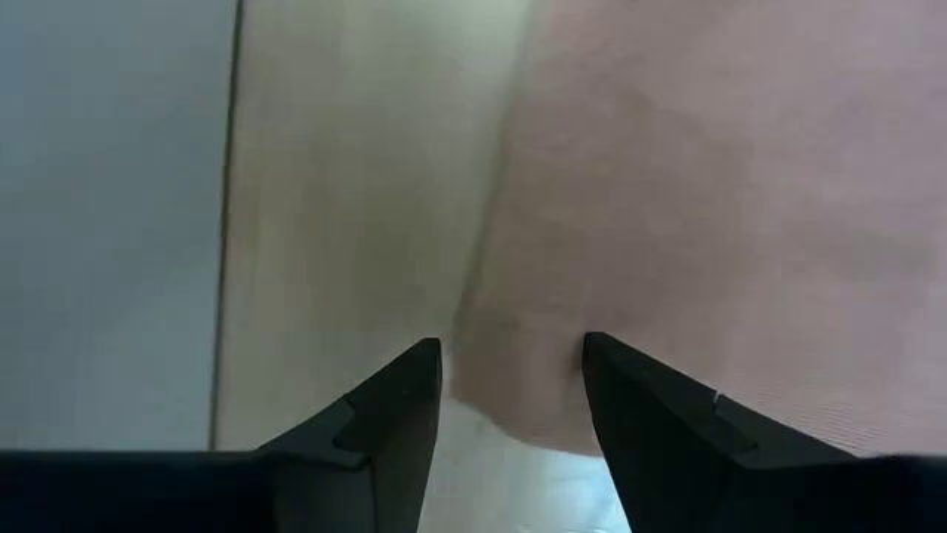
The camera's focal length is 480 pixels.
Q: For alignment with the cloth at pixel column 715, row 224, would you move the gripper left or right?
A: right
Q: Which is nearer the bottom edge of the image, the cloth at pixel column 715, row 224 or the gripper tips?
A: the gripper tips
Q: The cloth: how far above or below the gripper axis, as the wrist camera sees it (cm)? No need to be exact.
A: up by 3 centimetres
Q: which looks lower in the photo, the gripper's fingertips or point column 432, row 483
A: point column 432, row 483
